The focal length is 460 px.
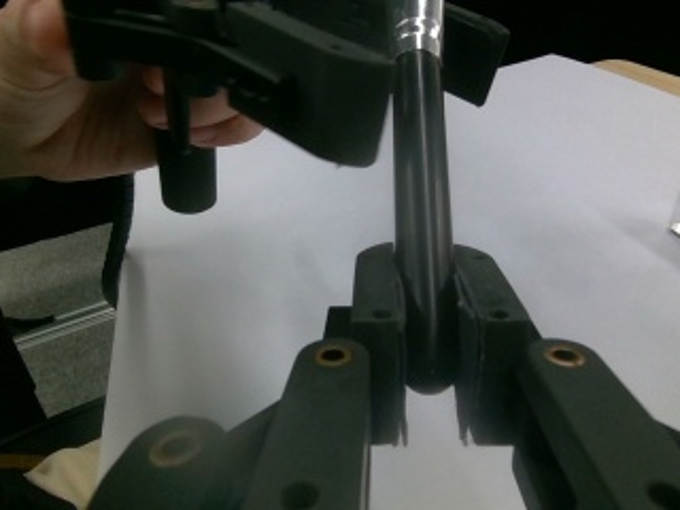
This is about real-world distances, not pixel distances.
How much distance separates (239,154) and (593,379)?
42.2 centimetres

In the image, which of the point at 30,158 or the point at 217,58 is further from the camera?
the point at 30,158

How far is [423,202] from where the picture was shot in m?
0.086

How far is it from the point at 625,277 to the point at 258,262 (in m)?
0.222

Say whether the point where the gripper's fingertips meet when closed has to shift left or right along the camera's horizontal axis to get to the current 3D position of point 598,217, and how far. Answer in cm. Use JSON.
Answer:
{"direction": "right", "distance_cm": 15.1}

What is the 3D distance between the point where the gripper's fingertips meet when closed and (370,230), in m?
0.207

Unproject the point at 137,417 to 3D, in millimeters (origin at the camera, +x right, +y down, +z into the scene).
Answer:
(-96, 77, 228)

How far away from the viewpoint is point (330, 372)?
0.215 feet

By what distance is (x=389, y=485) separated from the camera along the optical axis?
180 mm

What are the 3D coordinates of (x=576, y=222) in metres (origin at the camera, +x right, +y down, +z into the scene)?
(0.154, -0.022, 0.287)

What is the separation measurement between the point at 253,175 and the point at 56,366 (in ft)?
3.770

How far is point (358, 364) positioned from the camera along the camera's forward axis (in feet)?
0.219

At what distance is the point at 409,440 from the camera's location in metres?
0.193

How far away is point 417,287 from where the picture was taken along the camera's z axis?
87mm

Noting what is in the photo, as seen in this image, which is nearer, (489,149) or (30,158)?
(30,158)

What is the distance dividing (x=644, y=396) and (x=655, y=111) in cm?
31.5

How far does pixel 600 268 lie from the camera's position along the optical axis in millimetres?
252

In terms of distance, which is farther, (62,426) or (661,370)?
(62,426)

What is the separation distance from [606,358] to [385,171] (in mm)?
225

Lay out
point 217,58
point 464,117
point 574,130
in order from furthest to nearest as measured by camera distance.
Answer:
point 464,117
point 574,130
point 217,58

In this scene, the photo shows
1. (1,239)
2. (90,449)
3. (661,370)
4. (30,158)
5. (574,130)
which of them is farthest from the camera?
(1,239)

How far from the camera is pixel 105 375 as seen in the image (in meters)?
1.218

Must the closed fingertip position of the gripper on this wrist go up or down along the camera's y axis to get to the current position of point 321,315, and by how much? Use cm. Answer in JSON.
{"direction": "down", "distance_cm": 2.8}

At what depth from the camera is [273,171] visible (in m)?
0.408

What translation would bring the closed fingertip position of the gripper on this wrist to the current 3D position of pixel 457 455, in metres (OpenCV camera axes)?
(0.030, 0.076, 0.073)

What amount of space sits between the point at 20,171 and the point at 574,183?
33.8cm

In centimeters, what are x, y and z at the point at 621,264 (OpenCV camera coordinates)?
(16.2, 0.5, 25.2)
